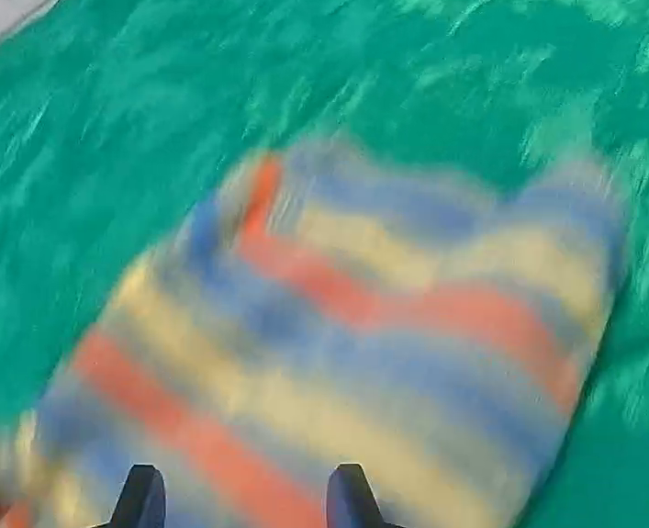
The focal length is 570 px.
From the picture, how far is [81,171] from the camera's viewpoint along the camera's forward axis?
0.374 m

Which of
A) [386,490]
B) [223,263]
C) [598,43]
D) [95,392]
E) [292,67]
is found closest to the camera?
[386,490]

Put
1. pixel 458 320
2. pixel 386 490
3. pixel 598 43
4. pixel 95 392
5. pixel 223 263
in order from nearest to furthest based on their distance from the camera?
pixel 386 490 < pixel 458 320 < pixel 95 392 < pixel 223 263 < pixel 598 43

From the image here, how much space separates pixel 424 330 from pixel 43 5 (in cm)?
213.0

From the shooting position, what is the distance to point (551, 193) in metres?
0.204

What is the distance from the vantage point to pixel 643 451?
0.519 ft

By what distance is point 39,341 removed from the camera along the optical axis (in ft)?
0.882

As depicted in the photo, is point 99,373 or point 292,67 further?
point 292,67

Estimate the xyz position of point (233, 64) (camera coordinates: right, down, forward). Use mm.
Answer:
(-65, -155, 414)

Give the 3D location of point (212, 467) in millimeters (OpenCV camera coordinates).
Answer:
(-35, 64, 168)

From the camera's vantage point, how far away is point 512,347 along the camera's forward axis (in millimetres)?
164

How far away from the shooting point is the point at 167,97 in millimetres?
410

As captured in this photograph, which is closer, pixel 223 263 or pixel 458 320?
pixel 458 320

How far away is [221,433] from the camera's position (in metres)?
0.176

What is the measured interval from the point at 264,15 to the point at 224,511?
0.434 m

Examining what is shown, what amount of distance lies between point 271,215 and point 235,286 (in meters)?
0.044

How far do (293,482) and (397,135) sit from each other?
8.00 inches

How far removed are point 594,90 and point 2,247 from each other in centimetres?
38.9

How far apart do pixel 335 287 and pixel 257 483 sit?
0.084m

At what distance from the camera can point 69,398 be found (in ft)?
0.663

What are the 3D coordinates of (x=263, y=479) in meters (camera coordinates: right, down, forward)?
(-0.017, 0.064, 0.159)

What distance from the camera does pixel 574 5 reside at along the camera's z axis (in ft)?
1.196

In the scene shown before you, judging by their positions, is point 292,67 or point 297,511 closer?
point 297,511
